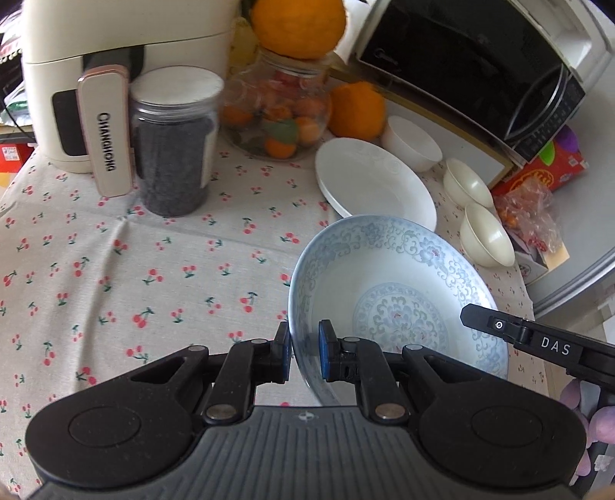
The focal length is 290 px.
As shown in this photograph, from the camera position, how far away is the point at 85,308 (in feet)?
0.561

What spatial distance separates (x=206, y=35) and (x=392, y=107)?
1.205ft

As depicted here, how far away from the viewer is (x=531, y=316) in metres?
0.360

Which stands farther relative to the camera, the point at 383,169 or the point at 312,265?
the point at 383,169

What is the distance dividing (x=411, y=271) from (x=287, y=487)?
198 mm

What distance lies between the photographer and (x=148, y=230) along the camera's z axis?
0.736 feet

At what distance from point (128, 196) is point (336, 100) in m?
0.305

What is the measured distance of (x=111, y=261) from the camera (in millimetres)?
197

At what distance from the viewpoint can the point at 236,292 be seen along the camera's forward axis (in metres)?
0.226

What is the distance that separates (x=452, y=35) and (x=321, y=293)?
0.423 meters

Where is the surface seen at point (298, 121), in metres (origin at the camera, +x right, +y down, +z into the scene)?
(-0.007, -0.162, 0.305)

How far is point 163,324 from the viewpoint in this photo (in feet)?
0.628

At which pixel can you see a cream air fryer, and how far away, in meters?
(115, 77), 0.120 meters

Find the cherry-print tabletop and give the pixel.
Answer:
(153, 253)

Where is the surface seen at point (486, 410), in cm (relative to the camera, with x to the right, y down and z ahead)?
(4.4, 3.6, 5.2)

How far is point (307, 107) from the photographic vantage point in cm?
29.9

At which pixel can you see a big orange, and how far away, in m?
[300,23], 0.184 m

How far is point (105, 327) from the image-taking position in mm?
172

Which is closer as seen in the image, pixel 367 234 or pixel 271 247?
pixel 367 234

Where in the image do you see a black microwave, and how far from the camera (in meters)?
(472,65), 0.316 meters

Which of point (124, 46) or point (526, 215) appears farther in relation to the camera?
point (526, 215)
